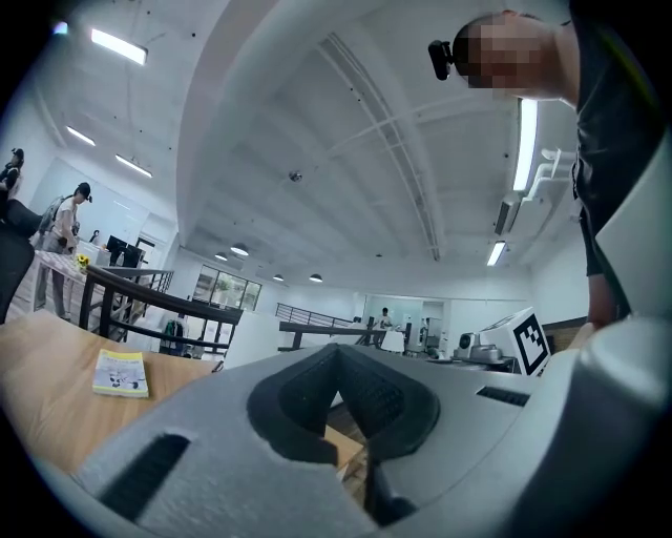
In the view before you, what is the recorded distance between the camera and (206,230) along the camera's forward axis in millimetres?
5902

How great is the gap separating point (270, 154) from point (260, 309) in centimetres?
717.7

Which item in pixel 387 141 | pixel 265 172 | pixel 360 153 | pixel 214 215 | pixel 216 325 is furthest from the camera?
pixel 216 325

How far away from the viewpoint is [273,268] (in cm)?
773.5

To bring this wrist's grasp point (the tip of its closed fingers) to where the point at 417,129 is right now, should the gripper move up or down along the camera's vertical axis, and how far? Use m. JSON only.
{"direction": "up", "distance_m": 1.901}

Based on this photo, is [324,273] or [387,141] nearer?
[387,141]

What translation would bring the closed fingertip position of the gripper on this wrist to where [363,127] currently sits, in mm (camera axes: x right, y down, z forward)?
(404, -2128, 1783)

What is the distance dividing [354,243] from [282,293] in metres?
4.575

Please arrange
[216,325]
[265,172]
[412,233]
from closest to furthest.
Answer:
[265,172], [412,233], [216,325]

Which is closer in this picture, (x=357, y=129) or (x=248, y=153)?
(x=357, y=129)

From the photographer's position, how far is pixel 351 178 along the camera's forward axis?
9.557 ft

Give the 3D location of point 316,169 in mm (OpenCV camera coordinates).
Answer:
(-390, -1953, 2876)

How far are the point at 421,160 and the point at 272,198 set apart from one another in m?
3.628

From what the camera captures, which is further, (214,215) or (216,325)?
(216,325)

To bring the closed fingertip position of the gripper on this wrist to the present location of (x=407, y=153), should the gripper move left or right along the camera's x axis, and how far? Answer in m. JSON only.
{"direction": "right", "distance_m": 1.041}

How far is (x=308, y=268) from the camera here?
7.507m

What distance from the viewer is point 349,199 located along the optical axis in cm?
351.9

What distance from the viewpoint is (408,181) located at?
241.4 centimetres

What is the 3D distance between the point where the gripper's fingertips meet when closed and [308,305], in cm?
736.9

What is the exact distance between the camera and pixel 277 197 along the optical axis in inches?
153.01

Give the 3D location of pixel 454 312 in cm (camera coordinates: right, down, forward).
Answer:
(382.7, 148.1, 435.4)

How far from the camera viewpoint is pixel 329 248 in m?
6.432

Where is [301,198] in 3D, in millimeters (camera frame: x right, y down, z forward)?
(-866, -1752, 3791)

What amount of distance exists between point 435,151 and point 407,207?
59.32 inches

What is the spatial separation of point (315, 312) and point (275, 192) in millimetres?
5108

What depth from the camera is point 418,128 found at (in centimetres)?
158.3

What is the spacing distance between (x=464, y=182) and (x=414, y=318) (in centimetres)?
466.8
